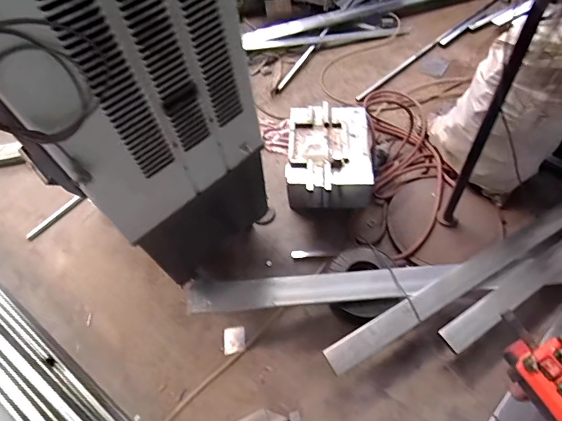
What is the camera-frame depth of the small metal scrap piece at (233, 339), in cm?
138.3
